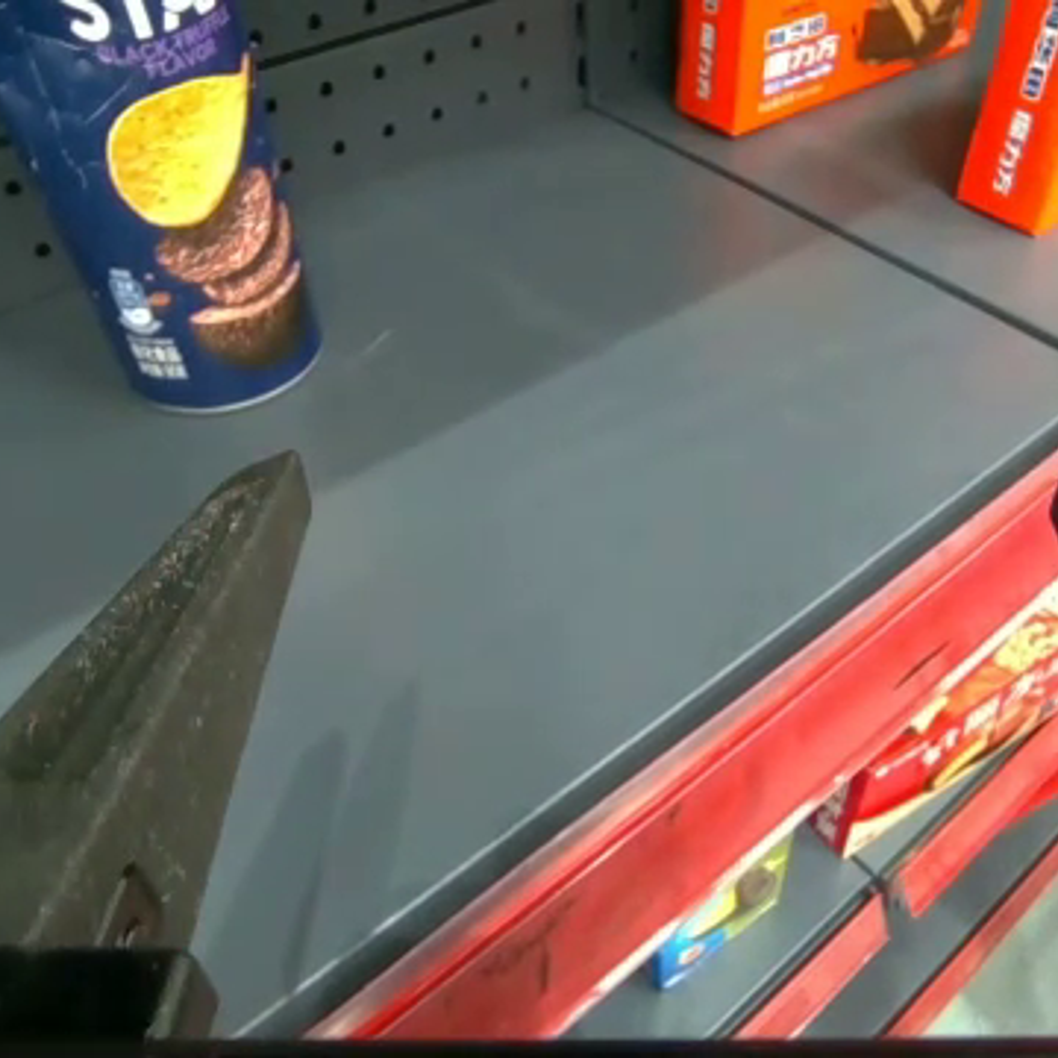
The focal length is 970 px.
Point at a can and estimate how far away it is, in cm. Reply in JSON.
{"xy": [119, 74], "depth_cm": 24.4}
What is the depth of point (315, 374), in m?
0.330
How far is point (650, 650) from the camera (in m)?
0.249
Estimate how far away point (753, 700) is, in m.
0.239
